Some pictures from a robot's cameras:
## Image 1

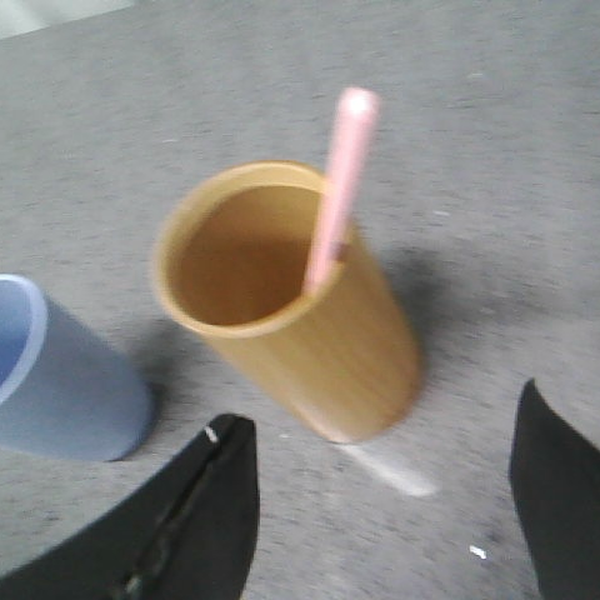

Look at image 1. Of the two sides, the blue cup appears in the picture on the left.
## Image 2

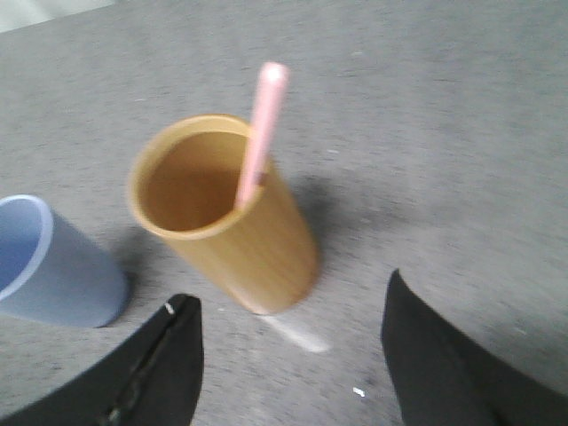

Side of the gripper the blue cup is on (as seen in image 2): left
